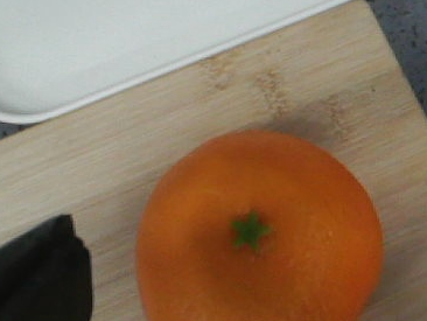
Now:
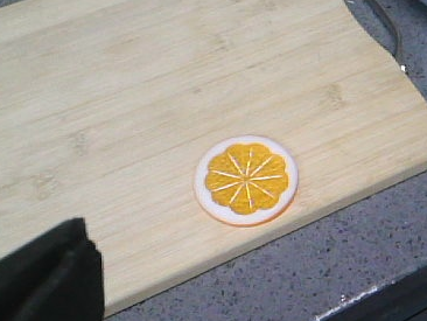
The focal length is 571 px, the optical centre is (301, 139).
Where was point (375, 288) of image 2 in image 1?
out of view
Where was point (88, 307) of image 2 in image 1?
on the gripper
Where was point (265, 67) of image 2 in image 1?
out of view
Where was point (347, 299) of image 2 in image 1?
out of view
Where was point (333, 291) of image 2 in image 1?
out of view
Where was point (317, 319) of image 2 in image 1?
out of view
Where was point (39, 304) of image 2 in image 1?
on the gripper
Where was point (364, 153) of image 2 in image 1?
out of view
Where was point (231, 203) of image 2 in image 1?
out of view
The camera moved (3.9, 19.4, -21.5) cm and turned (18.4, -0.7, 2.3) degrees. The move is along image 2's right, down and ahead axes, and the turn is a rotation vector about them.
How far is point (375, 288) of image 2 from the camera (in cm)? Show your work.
In image 1: out of view, so can't triangulate
Estimated depth ≈ 30.3 cm
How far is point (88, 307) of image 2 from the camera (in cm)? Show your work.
In image 1: it moves with the camera, so can't triangulate
Estimated depth ≈ 9.6 cm
